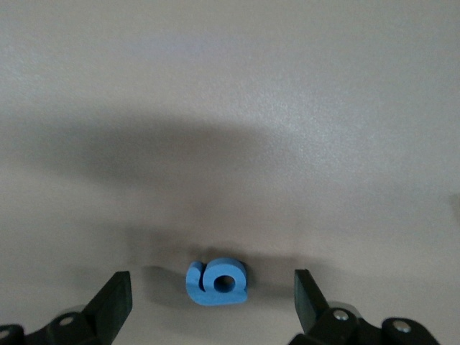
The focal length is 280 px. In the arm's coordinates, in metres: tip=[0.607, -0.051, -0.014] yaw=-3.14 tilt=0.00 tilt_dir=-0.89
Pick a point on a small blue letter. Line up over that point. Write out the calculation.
Small blue letter: at (216, 282)
Spot straight below the gripper: (213, 274)
Error right in the picture ≈ 0.002 m
Error up in the picture ≈ -0.001 m
Picture right, in the arm's axes = (cos(yaw), sin(yaw)) = (cos(-3.14), sin(-3.14)) = (-1.000, -0.002)
Picture up, in the arm's axes = (-sin(yaw), cos(yaw)) = (0.002, -1.000)
Move = error right × picture right + error up × picture up = 0.002 × (-1.000, -0.002) + (-0.001) × (0.002, -1.000) = (-0.002, 0.001) m
Goal = tip + move = (0.607, -0.051) + (-0.002, 0.001) = (0.605, -0.050) m
Distance to move = √((-0.002)² + 0.001²) = 0.002 m
Lined up before moving (within 0.02 m)? 0.002 < 0.02, so yes
